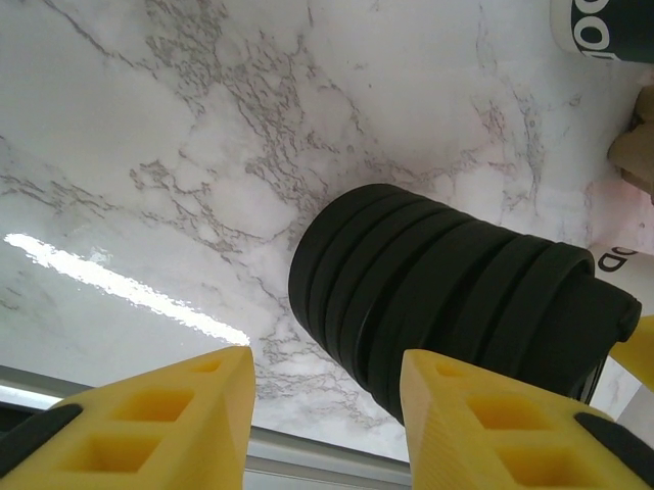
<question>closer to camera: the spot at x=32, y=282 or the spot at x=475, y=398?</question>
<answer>The spot at x=475, y=398</answer>
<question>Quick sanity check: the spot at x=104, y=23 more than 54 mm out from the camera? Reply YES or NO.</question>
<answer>YES</answer>
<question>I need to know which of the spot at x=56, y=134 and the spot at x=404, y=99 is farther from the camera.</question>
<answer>The spot at x=404, y=99</answer>
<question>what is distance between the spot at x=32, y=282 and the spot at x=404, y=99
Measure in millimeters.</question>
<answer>About 165 mm</answer>
